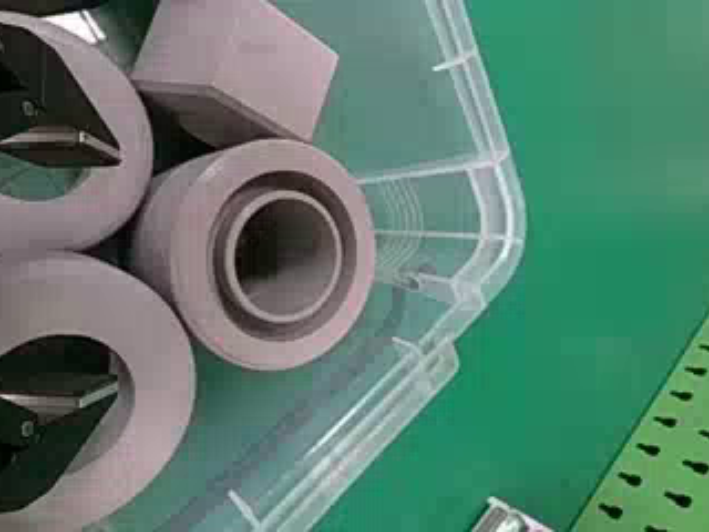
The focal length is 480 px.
camera to pixel (x=213, y=415) distance pls
Answer in inches. Just the number.
9.0
camera to pixel (x=209, y=433) distance pls
Answer in inches. Just the number.
8.6
camera to pixel (x=450, y=167) distance pls
Answer in inches. Just the number.
9.4
